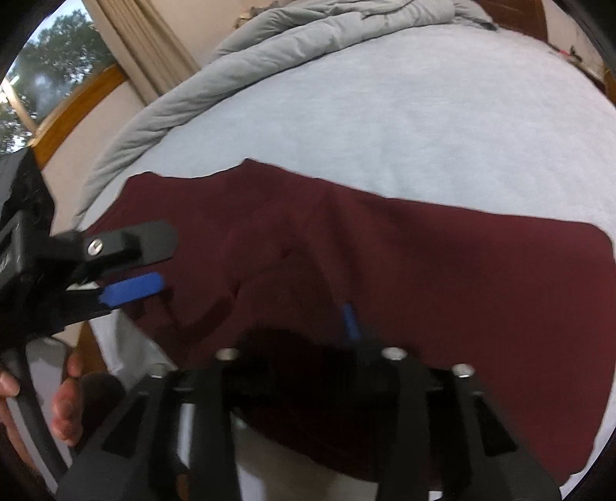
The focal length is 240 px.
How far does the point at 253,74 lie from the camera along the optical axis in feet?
1.667

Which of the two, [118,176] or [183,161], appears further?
[118,176]

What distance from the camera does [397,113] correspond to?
266 mm

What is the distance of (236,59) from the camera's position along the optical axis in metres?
0.474

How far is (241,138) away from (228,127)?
3.29 inches

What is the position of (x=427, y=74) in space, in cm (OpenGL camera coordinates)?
(23.0, 34.6, -31.5)

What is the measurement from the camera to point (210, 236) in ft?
0.670

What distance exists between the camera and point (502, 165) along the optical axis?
175 mm

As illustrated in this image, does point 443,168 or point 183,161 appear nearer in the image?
point 443,168

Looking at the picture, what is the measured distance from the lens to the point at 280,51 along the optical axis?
1.595 ft

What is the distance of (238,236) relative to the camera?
0.616ft

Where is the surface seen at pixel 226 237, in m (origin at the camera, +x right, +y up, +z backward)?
(-0.070, 0.014, -0.195)

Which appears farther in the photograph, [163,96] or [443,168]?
[163,96]

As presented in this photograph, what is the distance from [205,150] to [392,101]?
12.75 inches

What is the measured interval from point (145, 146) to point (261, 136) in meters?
0.431

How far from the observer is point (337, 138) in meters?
0.267

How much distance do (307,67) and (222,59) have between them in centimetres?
25.7

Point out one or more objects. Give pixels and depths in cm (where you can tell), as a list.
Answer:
- sheet [385, 115]: 27.0 cm
- pants [423, 278]
- window [46, 77]
